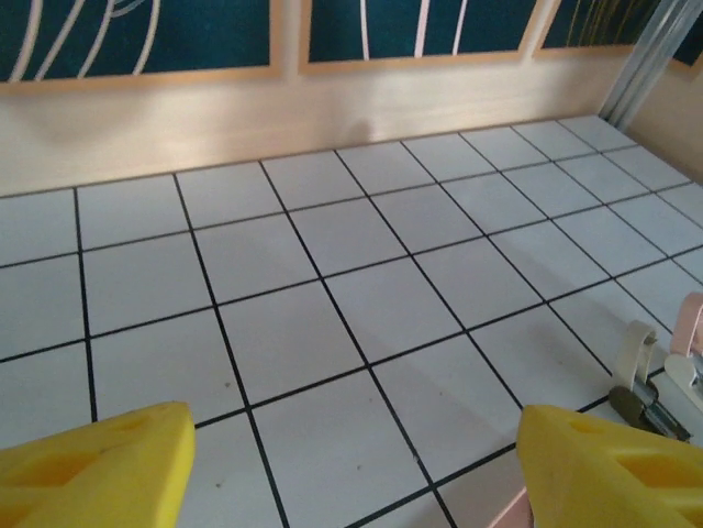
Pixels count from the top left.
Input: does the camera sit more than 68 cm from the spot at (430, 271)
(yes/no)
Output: No.
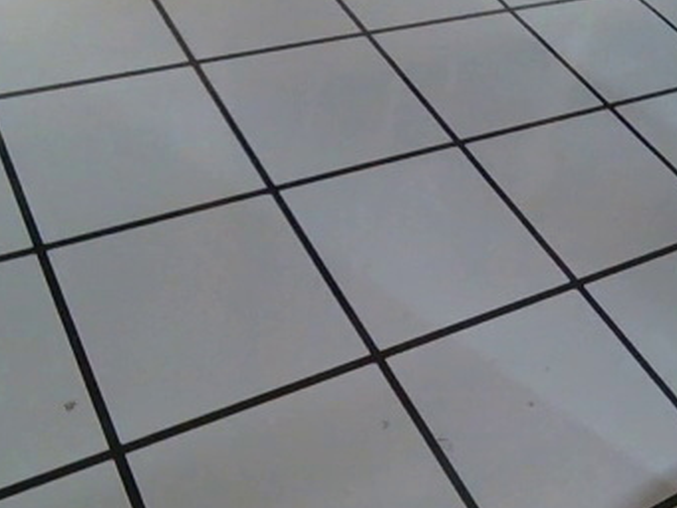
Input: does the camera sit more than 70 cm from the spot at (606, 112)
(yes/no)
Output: No.
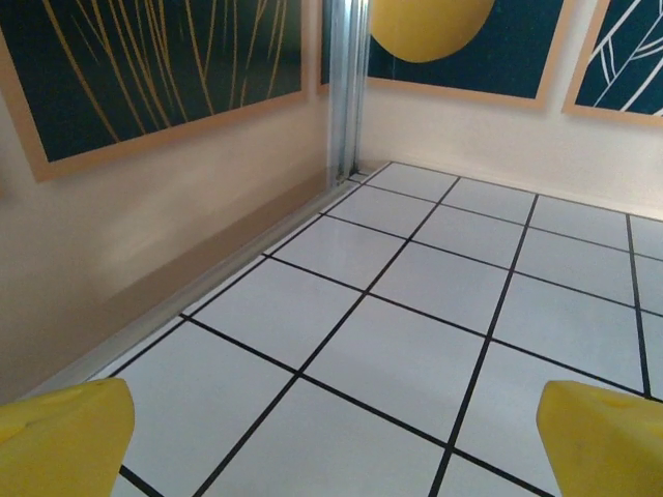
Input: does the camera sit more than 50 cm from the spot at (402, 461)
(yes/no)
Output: No.
